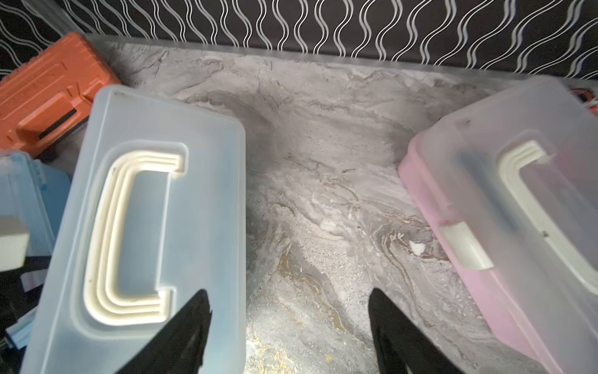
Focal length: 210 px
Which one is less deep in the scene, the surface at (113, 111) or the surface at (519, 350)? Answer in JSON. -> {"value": "surface at (113, 111)"}
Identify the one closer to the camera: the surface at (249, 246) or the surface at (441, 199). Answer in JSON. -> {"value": "surface at (441, 199)"}
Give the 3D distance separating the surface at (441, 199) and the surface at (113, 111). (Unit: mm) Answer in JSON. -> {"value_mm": 348}
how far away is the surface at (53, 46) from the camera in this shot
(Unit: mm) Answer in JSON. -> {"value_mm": 467}
